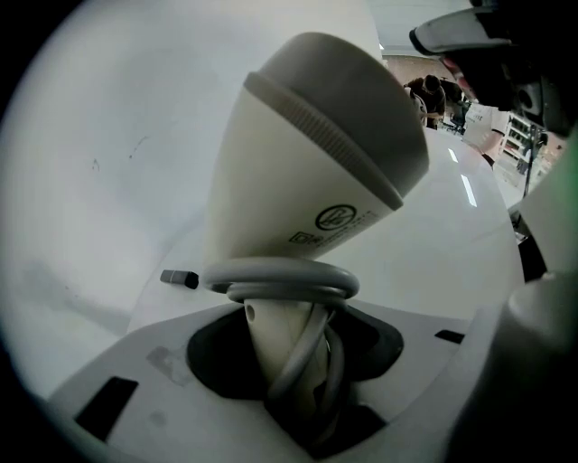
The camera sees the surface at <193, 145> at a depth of 20.2 cm.
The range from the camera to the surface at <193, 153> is 20.8 cm.
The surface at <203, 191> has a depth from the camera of 25.3 cm.
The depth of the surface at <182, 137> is 18.0 cm.
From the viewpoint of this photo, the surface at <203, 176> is 24.2 cm away.
